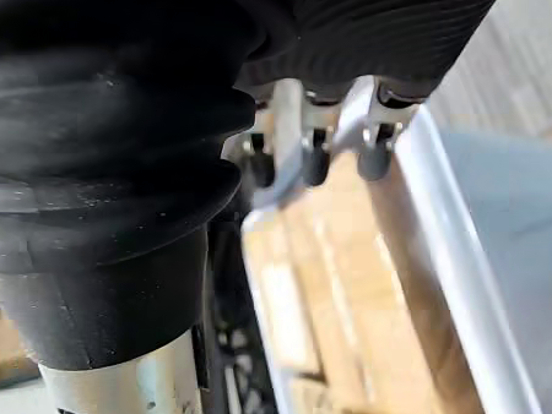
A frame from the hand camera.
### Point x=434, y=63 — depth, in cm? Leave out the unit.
10.3

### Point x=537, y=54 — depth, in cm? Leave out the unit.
63.6

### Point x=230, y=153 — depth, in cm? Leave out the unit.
16.2

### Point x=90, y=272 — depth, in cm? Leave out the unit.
6.1

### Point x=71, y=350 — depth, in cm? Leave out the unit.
6.8

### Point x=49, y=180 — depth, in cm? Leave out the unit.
5.3

